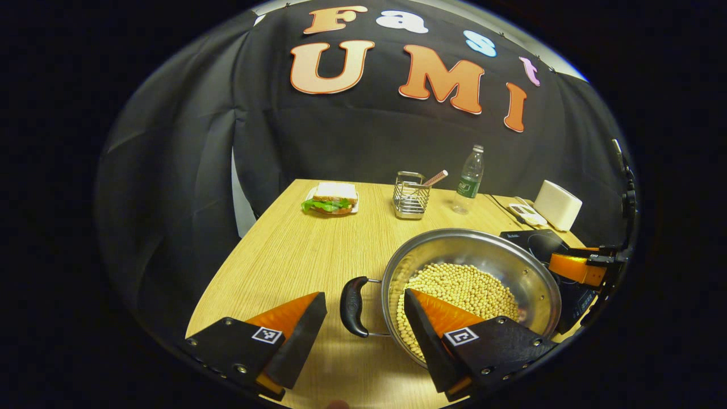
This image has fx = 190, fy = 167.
The depth of the surface at (427, 292) is 22.9 cm.
The image puts the surface at (258, 221) at a depth of 36.2 cm.
A straight line from the surface at (427, 292) to the surface at (406, 75) would be 74.6 cm long.
